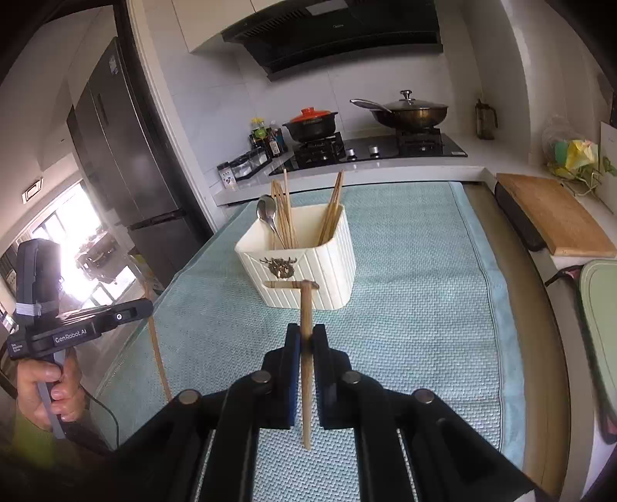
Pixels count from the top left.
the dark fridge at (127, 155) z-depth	87 cm
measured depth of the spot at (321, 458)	20 cm
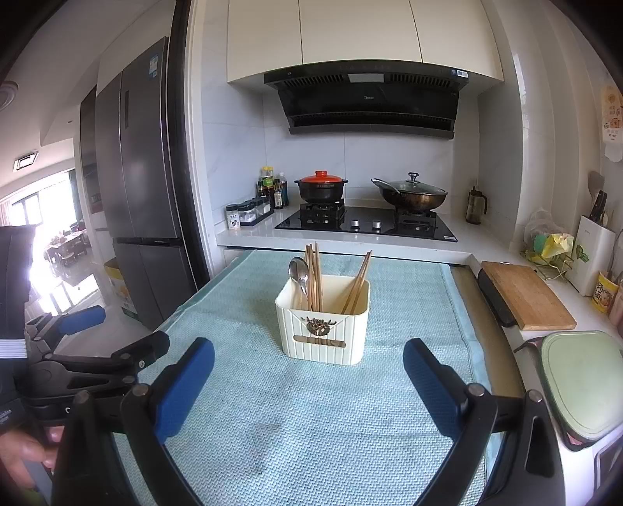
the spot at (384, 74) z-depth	72 cm
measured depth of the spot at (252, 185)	124 cm
